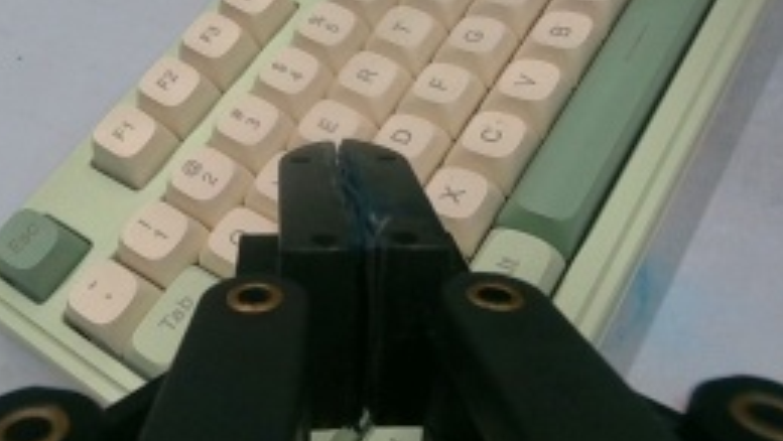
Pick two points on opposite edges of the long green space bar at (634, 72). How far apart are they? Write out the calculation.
Physical size ≈ 1.7 cm
Endpoints: (600, 51), (662, 89)
Size in the image = √((662 - 600)² + (89 - 51)²) = 73 px
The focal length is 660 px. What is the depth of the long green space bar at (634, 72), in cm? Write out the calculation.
Depth = focal length × physical size / size in the image = 660 × 1.7 / 73 = 15.4 cm
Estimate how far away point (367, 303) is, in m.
0.09
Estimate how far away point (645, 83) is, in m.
0.15
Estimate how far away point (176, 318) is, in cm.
14.6
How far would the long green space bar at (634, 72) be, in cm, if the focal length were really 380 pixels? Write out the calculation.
Depth = focal length × physical size / size in the image = 380 × 1.7 / 73 = 8.8 cm
